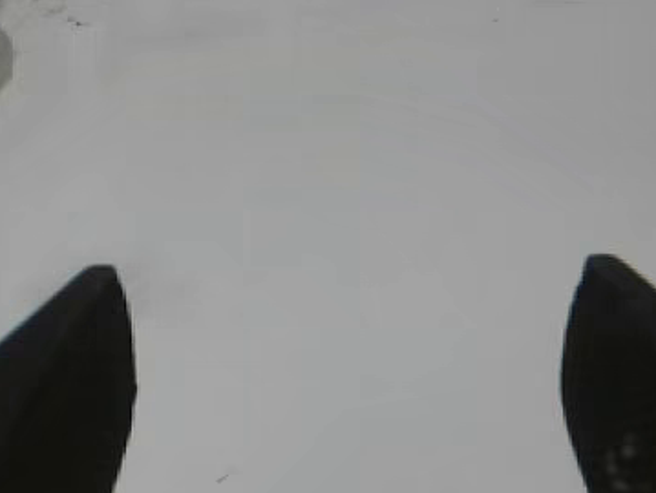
Estimate the camera's range to the spot at column 474, row 362. Use centimetres. -> 34.6 centimetres
does the spot at column 536, row 269 sit further than 60 centimetres away from the lens
Reply YES or NO. -> NO
what is distance of the spot at column 450, row 148 to the camera
Use centimetres. -> 40.0 centimetres
